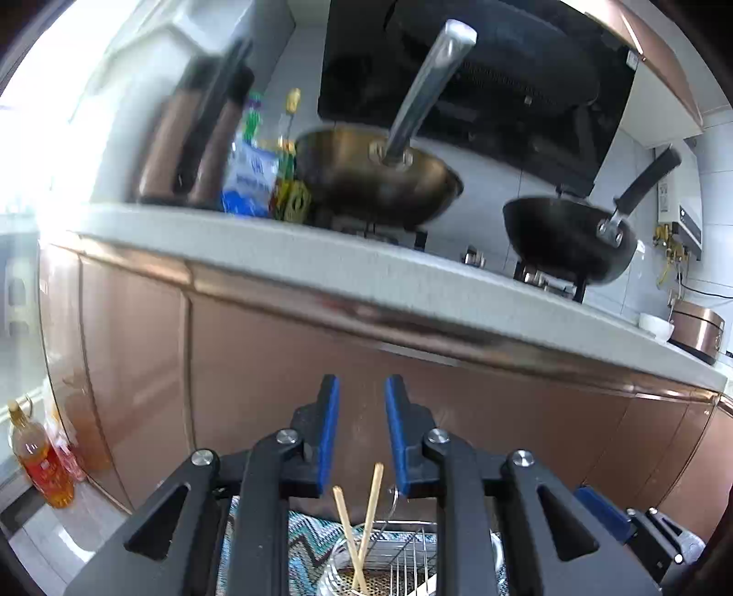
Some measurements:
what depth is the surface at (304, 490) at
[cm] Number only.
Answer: 6.9
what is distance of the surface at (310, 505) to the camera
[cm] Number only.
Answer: 29.7
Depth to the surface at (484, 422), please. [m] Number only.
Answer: 0.252
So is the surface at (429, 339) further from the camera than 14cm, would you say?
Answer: yep
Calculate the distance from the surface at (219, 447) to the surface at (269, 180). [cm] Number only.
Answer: 47.7
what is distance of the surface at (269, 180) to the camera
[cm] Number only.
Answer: 49.9
